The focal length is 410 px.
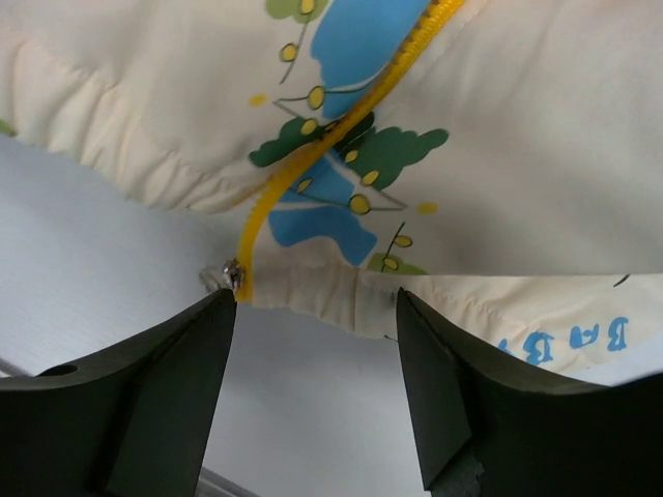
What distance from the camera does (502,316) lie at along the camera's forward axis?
0.146 m

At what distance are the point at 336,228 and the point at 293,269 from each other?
0.031 m

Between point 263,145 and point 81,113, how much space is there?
0.162ft

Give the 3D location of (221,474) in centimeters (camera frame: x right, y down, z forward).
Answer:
(-6.5, 12.8, 23.4)

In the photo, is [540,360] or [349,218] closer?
[349,218]

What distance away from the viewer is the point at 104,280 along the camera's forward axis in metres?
0.178

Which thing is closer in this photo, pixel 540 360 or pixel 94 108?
pixel 94 108

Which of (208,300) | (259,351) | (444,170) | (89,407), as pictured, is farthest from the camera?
(259,351)

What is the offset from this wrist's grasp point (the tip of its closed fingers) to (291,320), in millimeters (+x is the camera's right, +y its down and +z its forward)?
(-12, 13, 32)

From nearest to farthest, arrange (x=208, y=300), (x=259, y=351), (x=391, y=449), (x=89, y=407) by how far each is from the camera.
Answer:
(x=89, y=407) → (x=208, y=300) → (x=259, y=351) → (x=391, y=449)

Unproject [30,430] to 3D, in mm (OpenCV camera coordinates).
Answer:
(-39, 23, 52)

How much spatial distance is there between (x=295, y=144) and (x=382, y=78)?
2.9 cm

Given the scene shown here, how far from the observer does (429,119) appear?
102 millimetres

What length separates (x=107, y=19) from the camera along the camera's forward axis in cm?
9.6

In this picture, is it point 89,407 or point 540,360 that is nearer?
point 89,407

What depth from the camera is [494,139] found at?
3.69 inches

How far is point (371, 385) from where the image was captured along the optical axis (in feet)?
0.641

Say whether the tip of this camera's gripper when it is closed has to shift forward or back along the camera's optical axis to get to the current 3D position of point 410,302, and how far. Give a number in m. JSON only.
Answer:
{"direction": "back", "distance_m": 0.020}

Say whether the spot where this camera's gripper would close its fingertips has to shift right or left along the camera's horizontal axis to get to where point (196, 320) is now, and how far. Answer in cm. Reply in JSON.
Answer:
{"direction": "left", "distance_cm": 3.0}

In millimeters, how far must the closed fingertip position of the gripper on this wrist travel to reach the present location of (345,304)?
12

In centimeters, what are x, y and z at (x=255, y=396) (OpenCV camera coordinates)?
(-3.9, 7.1, 20.4)

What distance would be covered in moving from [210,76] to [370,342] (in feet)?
0.416

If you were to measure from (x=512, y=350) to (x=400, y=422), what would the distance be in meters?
0.086

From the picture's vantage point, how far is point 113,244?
0.169 metres

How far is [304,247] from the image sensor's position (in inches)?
5.24

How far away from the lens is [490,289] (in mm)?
143
